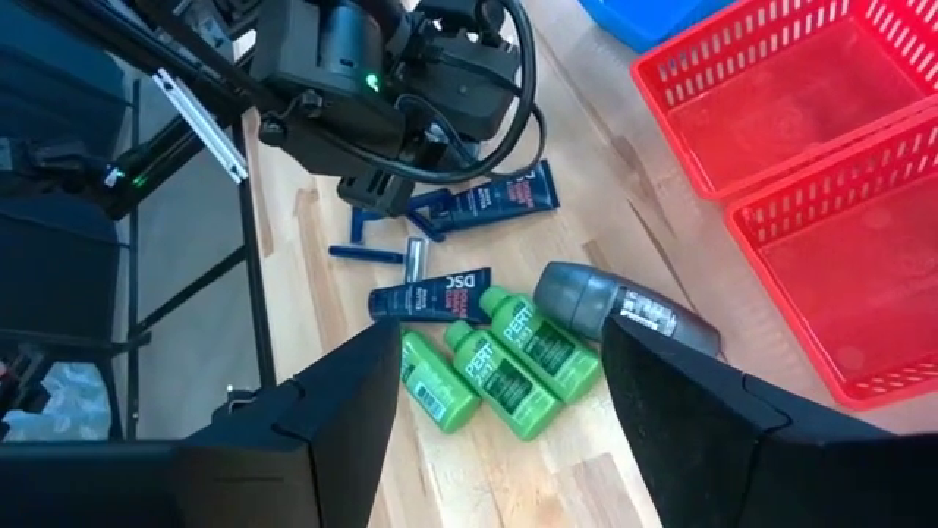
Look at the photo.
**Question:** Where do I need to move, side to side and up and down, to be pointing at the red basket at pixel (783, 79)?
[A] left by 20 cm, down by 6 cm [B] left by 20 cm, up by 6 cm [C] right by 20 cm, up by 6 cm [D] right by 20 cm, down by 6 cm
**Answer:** [C]

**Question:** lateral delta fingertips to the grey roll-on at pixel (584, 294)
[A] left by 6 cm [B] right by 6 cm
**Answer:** [B]

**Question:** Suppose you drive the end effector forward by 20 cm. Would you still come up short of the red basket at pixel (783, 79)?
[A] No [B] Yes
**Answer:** [B]

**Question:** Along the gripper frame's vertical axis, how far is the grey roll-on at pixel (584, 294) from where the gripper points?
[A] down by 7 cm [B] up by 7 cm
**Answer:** [A]

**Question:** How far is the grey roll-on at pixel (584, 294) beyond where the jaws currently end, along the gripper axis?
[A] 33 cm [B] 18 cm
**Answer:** [B]

